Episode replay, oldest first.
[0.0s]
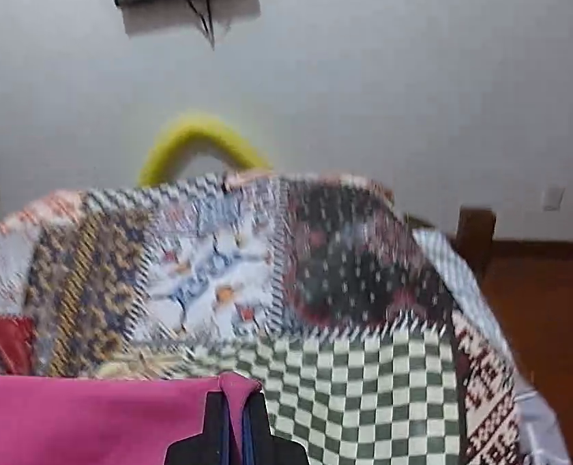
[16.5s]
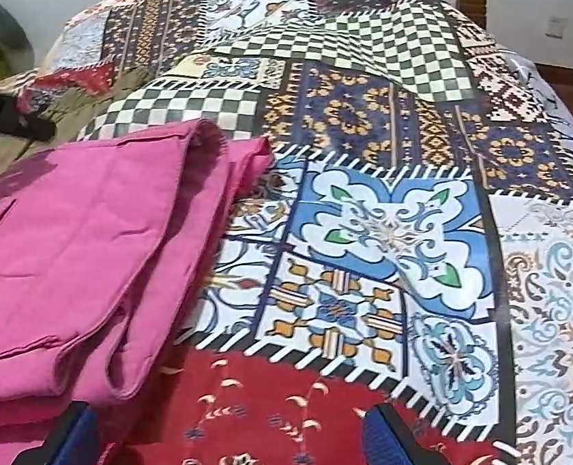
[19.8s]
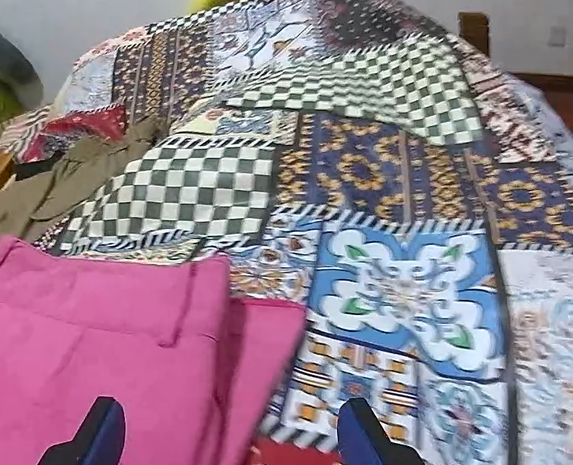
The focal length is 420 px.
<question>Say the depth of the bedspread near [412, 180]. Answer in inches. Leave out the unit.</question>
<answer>13.9</answer>
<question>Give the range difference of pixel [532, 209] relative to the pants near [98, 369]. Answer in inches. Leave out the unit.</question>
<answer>5.4</answer>
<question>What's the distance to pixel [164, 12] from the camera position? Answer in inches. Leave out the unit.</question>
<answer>54.1</answer>
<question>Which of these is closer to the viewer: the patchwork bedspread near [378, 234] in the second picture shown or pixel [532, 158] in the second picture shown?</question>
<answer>patchwork bedspread near [378, 234] in the second picture shown</answer>
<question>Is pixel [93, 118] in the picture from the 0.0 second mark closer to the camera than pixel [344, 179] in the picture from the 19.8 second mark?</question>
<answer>No</answer>
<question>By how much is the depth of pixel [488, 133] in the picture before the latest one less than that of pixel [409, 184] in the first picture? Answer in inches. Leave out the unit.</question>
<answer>40.7</answer>
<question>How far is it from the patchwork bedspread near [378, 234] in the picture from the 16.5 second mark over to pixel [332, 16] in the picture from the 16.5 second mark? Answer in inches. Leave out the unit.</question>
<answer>16.0</answer>
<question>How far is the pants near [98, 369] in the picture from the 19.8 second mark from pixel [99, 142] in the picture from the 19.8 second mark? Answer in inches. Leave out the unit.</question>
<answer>17.5</answer>
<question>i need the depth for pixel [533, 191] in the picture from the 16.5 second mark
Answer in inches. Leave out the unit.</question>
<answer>10.9</answer>
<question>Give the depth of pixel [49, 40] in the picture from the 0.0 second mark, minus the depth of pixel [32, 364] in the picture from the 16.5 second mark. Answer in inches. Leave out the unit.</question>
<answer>40.7</answer>
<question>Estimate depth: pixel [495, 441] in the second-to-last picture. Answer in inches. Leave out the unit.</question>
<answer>6.2</answer>
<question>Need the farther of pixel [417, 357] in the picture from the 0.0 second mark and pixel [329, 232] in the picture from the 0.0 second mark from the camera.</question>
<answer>pixel [329, 232] in the picture from the 0.0 second mark</answer>
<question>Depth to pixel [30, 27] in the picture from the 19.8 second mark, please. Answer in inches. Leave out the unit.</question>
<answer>53.0</answer>
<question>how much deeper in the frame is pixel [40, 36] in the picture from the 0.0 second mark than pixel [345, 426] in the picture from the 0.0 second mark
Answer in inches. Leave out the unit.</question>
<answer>31.7</answer>
